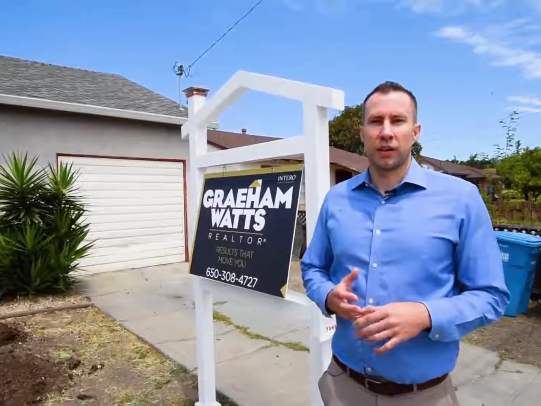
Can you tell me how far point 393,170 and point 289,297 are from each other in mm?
1049

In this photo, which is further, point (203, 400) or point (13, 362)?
point (13, 362)

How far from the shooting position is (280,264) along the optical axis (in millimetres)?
2332

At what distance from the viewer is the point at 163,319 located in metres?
5.59

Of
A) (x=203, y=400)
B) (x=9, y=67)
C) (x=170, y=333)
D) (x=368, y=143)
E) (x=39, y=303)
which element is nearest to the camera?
(x=368, y=143)

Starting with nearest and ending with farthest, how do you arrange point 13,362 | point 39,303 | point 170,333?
point 13,362 → point 170,333 → point 39,303

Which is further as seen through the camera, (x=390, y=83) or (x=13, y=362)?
(x=13, y=362)

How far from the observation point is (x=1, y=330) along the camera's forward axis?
196 inches

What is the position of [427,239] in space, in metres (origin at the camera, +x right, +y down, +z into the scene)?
(0.53, 0.12, 1.46)

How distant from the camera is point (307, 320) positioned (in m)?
5.33

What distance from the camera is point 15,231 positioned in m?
6.55

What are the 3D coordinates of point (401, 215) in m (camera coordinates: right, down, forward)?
(0.46, 0.04, 1.52)

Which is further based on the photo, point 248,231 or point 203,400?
point 203,400

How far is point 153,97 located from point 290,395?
28.7ft

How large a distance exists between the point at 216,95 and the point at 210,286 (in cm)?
132

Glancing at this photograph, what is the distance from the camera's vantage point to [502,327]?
5.06 meters

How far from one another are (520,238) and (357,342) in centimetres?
466

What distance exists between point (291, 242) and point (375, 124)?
3.03 ft

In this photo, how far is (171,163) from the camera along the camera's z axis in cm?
957

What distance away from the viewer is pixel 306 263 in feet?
5.94

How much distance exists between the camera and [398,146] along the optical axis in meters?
1.52

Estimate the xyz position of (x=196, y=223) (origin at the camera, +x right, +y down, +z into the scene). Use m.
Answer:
(-0.52, 0.14, 3.06)

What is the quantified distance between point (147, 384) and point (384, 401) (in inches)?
111
